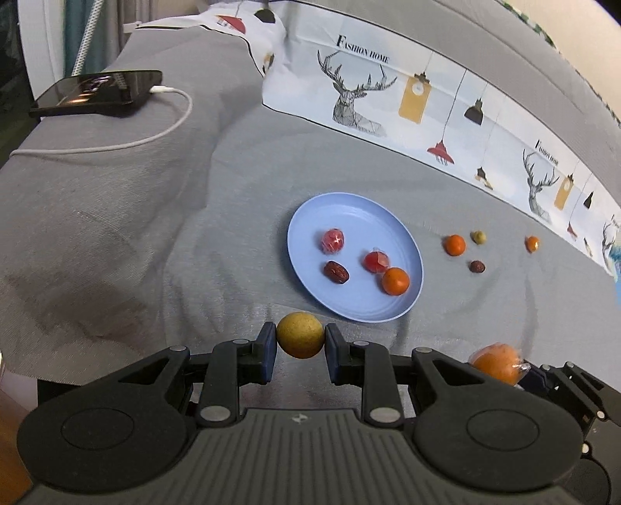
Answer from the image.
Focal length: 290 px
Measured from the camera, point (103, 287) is 7.3 in away.
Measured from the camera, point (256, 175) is 16.3 in away.
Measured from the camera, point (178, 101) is 9.9 in away.
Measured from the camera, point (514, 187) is 24.8 in away.
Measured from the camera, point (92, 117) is 7.6 in away.
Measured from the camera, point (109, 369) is 7.4 in away.
